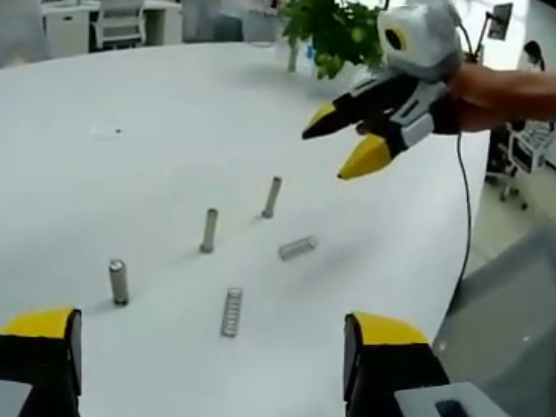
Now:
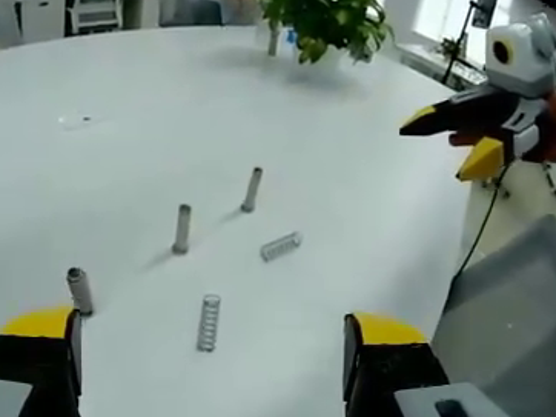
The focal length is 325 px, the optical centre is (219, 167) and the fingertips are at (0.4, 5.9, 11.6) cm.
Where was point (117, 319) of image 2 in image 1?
[146, 310]
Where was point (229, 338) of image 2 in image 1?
[249, 331]
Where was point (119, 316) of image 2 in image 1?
[148, 307]
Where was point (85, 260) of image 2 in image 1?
[119, 256]
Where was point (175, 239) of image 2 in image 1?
[203, 239]
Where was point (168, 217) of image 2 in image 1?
[195, 220]
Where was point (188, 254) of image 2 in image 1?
[213, 253]
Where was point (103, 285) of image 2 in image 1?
[139, 277]
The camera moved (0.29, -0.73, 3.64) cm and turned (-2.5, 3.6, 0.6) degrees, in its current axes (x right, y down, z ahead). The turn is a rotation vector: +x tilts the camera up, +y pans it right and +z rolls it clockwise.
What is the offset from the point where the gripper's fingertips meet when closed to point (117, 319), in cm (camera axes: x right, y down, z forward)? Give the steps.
Match in image 1: (146, 310)
Lens distortion: too large to triangulate
Depth ≈ 24.6 cm
Right of the camera ≈ -8.7 cm
Down from the camera ≈ 12.9 cm
Offset = (right, down, depth) − fingertips = (-8.7, 12.9, 24.6) − (0.4, 5.9, 11.6) = (-9.1, 7.0, 13.0) cm
If I closed now, would that point be between the fingertips? no
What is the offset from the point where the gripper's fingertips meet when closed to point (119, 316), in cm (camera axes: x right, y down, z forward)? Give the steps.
Match in image 1: (148, 307)
Lens distortion: too large to triangulate
Depth ≈ 24.9 cm
Right of the camera ≈ -8.6 cm
Down from the camera ≈ 12.8 cm
Offset = (right, down, depth) − fingertips = (-8.6, 12.8, 24.9) − (0.4, 5.9, 11.6) = (-9.0, 6.9, 13.3) cm
If I closed now, would that point be between the fingertips? no
